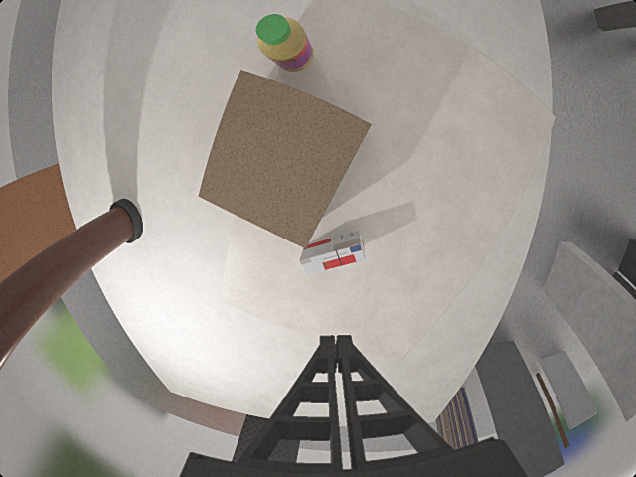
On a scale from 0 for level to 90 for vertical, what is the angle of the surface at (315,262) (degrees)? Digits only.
1
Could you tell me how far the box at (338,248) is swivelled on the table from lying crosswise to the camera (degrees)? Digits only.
21
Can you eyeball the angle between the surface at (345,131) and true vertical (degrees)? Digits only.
90
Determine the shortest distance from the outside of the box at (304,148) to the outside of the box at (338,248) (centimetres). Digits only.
2.9
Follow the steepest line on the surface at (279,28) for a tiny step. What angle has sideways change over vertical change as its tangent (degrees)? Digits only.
89
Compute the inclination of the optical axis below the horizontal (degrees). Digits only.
63
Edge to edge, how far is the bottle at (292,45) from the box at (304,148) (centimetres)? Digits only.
2.2
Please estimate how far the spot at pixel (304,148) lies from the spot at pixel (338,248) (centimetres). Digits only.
13.9
